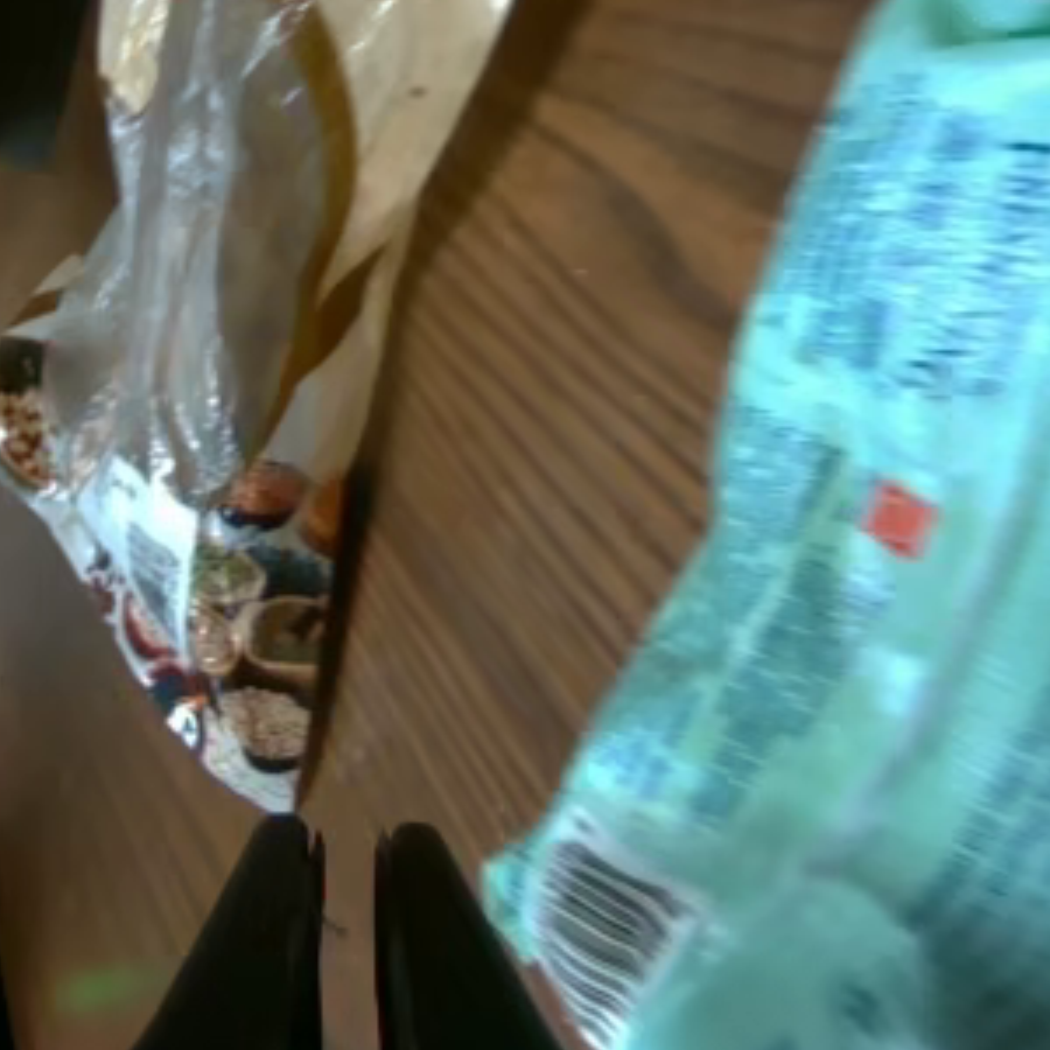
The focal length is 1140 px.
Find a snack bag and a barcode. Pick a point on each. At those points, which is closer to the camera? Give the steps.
Snack bag: pixel (1034, 813), depth ≈ 8.0 cm
Barcode: pixel (614, 922), depth ≈ 11.5 cm
Compare the depths: 8.0 < 11.5
Answer: snack bag
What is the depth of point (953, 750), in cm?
8.5
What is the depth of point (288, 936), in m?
0.072
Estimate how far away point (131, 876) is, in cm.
30.6
